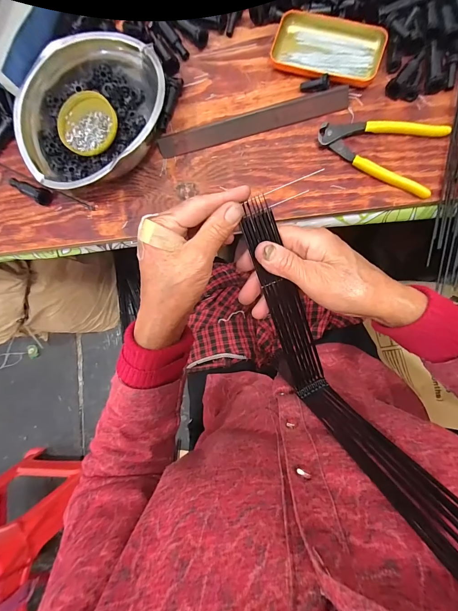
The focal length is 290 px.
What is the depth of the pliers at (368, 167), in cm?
38.8
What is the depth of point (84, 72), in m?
0.37
